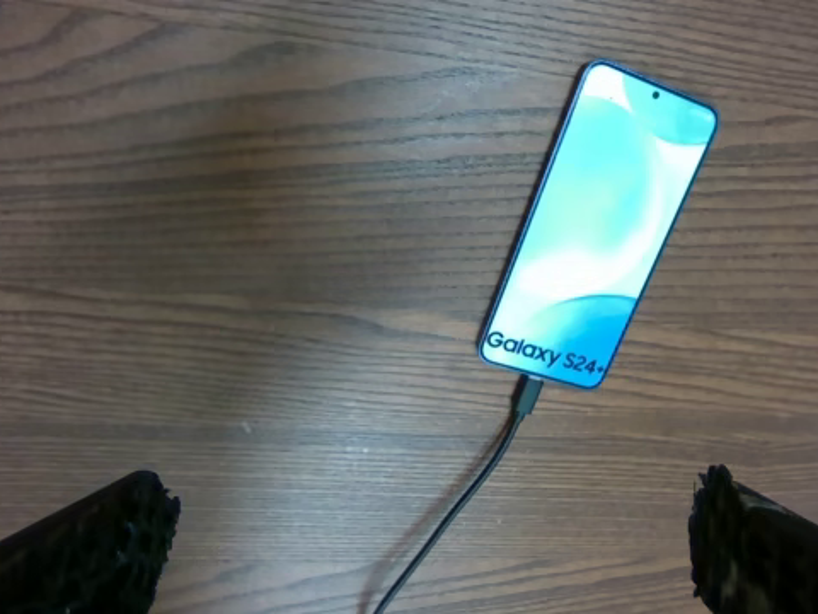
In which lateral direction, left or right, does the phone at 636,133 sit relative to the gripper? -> Right, I think.
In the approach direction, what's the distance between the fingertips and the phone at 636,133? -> 21.4cm along the approach axis.
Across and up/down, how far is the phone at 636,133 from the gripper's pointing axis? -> Move the gripper 9.8cm to the right and 3.0cm up.
